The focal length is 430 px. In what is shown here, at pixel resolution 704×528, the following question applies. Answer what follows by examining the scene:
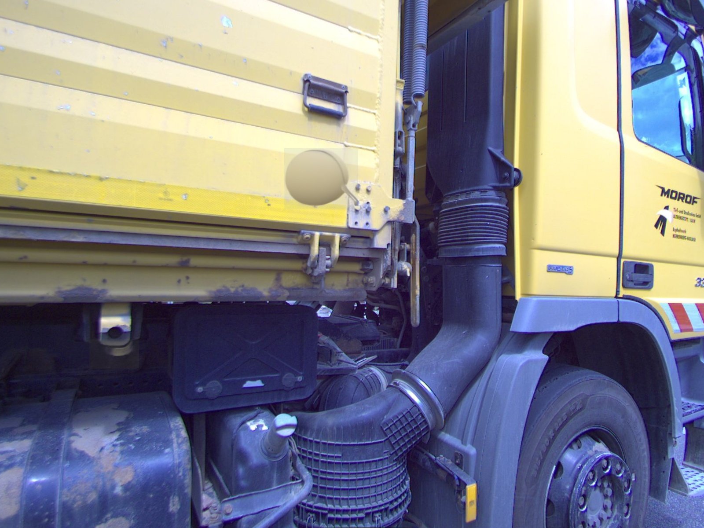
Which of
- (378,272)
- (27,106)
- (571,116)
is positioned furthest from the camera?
(378,272)

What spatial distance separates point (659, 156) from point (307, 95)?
1.83 meters

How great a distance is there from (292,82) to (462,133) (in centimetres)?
95

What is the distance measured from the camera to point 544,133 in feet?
5.15

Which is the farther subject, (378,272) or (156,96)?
(378,272)

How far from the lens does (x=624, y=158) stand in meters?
1.82

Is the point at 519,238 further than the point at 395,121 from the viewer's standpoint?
Yes

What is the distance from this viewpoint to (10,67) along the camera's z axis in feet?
3.51

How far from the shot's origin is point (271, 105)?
3.65 feet

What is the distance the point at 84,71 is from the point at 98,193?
0.30 meters

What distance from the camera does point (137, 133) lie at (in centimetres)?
123

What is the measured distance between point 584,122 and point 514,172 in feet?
0.95

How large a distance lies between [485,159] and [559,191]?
0.28 m

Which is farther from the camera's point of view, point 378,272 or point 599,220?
point 378,272

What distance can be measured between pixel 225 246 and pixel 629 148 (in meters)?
1.74

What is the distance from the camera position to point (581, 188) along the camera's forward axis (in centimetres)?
155

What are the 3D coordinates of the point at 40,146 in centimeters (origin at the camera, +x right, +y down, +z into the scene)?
(-77, -28, 110)

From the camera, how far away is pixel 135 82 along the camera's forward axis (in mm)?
1221

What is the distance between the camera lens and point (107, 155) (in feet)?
3.91

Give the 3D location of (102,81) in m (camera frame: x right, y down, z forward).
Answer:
(-0.66, -0.47, 1.18)

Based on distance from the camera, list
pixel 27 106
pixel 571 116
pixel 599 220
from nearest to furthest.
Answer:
pixel 27 106, pixel 571 116, pixel 599 220

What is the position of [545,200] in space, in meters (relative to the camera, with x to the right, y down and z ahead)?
(0.76, -0.24, 1.67)

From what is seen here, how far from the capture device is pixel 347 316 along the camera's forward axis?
10.8 ft
